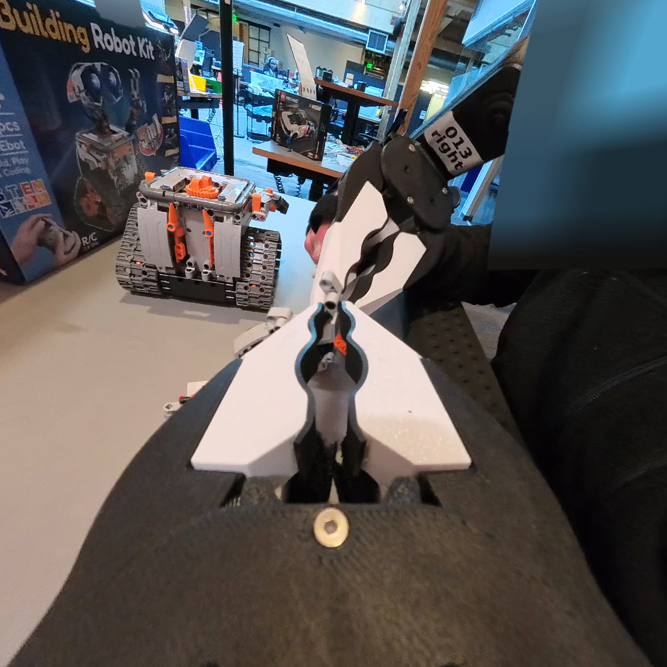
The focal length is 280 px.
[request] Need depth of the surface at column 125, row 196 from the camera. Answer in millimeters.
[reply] About 374 millimeters
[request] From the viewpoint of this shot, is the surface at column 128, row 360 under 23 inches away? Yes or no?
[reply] Yes
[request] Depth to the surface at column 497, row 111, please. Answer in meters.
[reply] About 0.155 meters
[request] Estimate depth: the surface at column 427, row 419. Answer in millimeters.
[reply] About 74 millimeters
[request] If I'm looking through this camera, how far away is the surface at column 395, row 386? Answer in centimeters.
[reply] About 8.4 centimeters
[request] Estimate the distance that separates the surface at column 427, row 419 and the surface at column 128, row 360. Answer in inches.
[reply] About 10.4 inches
